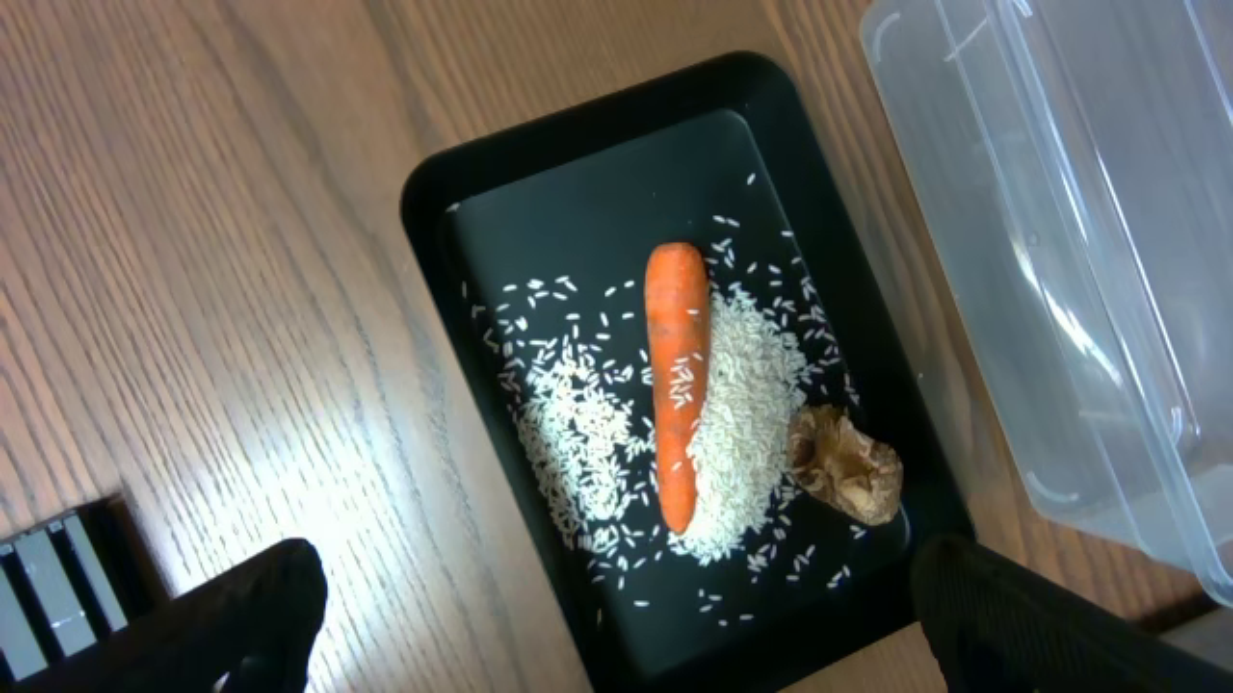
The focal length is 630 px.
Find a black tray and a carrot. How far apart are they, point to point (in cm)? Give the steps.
Black tray: at (546, 203), depth ~ 30.8 cm
Carrot: at (679, 295), depth ~ 29.0 cm
Difference in the image plane ~ 7.9 cm
Depth difference = 30.8 - 29.0 = 1.8 cm
Straight-line distance = sqrt(difference in the image plane**2 + depth difference**2) = sqrt(7.9**2 + 1.8**2) = 8.1 cm
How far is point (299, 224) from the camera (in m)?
0.296
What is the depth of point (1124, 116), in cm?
33.3
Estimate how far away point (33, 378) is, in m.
0.279
